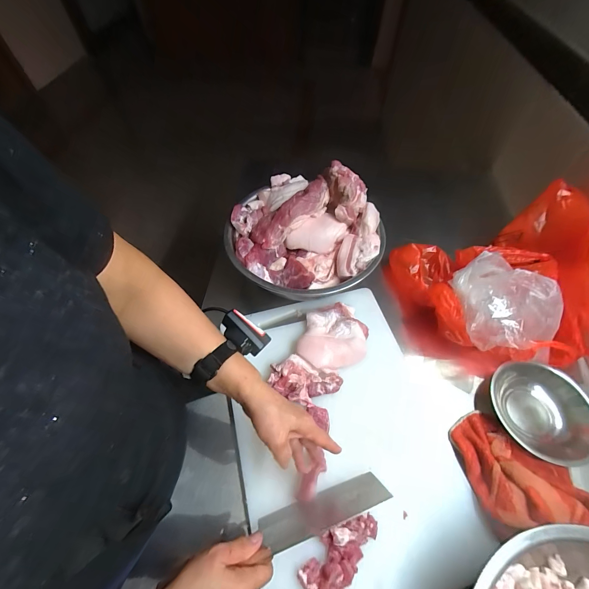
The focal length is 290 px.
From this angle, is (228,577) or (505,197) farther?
(505,197)

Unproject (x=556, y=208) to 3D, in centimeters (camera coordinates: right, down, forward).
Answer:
(50.2, -16.4, 54.7)

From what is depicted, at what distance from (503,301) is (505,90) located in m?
0.82

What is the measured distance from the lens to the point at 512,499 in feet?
1.31

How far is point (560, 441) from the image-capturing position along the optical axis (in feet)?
1.49

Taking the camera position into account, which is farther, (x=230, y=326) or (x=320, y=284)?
(x=320, y=284)

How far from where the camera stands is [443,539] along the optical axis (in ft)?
1.30

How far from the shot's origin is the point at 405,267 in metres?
0.64

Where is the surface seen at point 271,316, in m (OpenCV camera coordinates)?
(-0.049, 0.048, 0.619)

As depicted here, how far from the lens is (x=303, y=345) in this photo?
21.14 inches

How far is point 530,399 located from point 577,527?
20.9 cm

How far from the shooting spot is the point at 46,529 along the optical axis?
0.564ft

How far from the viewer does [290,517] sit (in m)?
0.40

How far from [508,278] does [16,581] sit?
64.8 cm

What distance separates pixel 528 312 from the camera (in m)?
0.48

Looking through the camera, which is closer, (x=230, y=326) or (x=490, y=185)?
(x=230, y=326)

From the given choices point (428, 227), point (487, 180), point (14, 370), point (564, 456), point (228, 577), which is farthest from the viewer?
point (428, 227)

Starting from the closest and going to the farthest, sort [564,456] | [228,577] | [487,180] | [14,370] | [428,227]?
[14,370] → [228,577] → [564,456] → [487,180] → [428,227]

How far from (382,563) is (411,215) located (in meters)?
1.23

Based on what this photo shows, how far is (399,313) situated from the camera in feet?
2.15

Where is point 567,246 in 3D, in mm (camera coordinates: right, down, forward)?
(511, -90, 535)

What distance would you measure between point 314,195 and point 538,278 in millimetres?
420

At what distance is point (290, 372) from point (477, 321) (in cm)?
34.2
